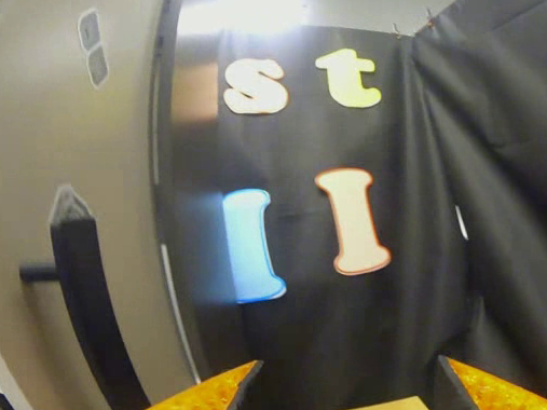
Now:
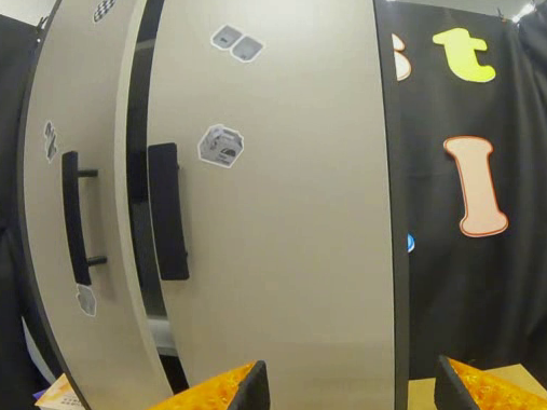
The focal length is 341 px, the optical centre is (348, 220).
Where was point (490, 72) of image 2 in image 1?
[375, 95]
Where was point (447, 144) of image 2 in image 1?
[320, 178]
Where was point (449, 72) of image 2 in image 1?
[329, 99]
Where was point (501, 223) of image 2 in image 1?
[382, 258]
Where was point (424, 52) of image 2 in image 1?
[305, 78]
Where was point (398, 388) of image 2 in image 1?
out of view
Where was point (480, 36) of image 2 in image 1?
[369, 56]
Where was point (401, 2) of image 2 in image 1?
[289, 26]
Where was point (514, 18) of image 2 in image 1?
[409, 34]
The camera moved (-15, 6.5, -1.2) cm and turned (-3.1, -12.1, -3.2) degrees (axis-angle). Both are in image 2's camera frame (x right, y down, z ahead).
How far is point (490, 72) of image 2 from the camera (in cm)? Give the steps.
In image 1: (375, 95)
Lens distortion: too large to triangulate
Depth by eye: about 99.2 cm
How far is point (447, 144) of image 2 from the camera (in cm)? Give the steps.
In image 1: (320, 178)
Lens distortion: too large to triangulate
Depth by eye: about 87.7 cm
